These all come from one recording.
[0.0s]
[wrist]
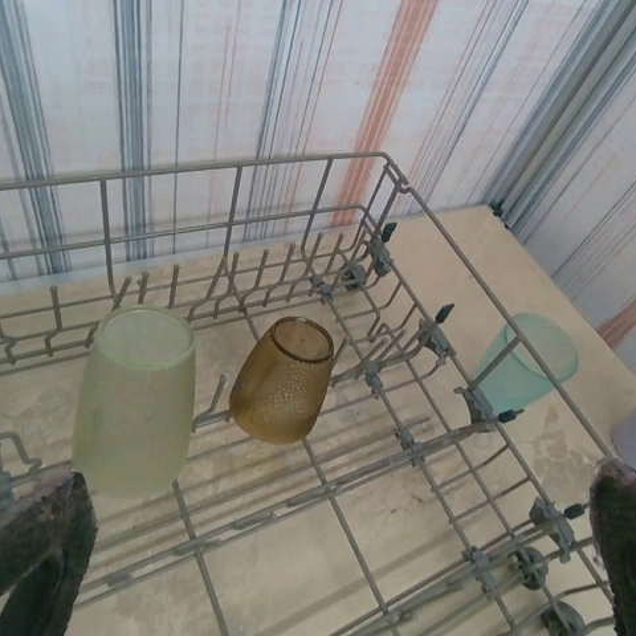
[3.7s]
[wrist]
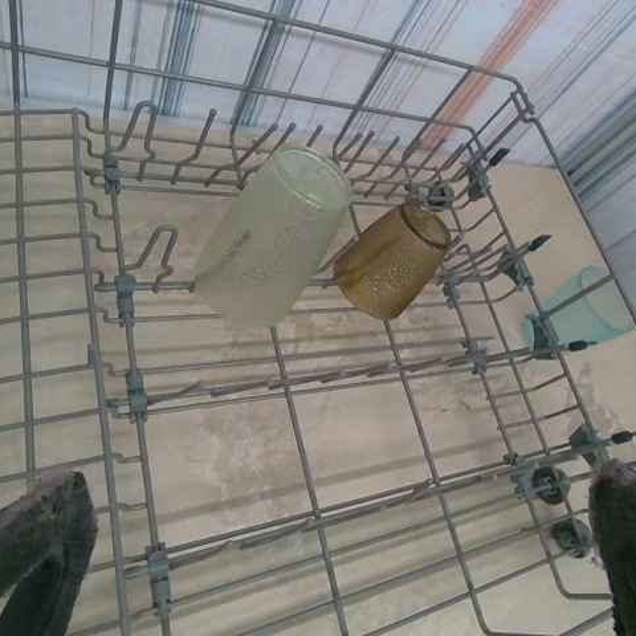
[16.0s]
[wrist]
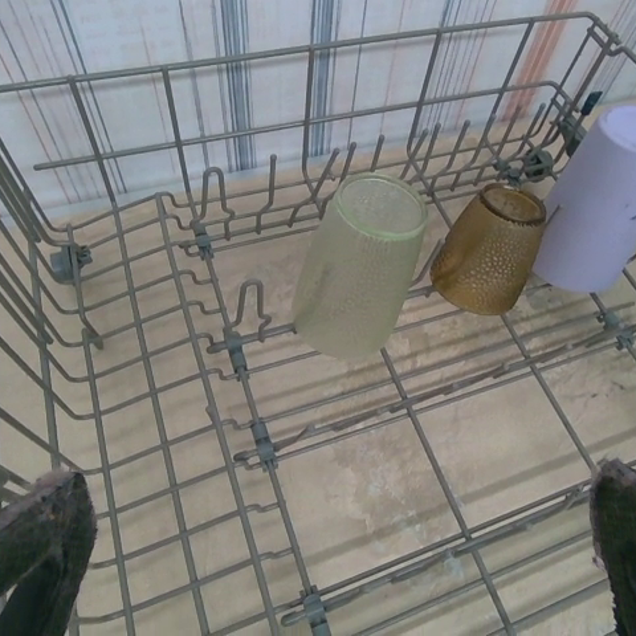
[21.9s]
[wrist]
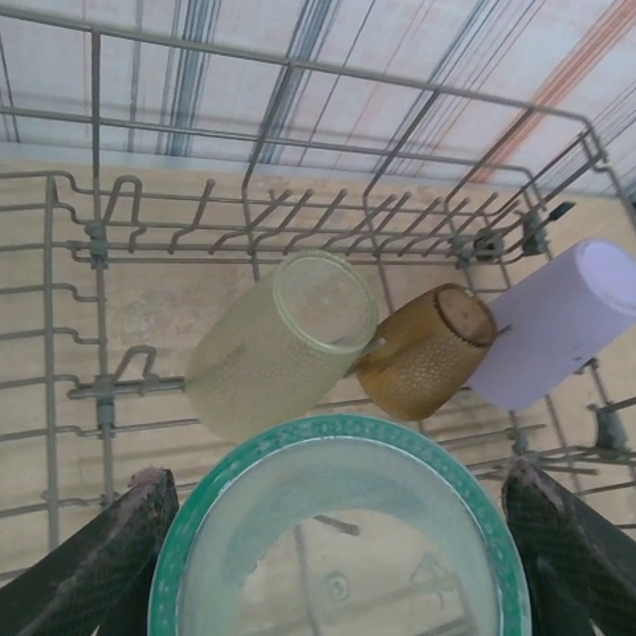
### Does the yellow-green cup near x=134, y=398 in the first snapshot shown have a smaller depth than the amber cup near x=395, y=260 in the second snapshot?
Yes.

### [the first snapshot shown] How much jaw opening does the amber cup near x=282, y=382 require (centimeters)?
About 6.6 centimeters.

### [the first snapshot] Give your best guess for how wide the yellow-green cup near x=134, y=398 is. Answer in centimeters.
About 6.9 centimeters.

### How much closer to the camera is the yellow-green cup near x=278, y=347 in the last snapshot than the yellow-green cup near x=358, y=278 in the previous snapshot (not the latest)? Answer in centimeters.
7.2 centimeters.

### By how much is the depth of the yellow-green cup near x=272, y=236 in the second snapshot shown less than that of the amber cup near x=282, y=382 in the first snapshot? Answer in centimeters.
5.2 centimeters.

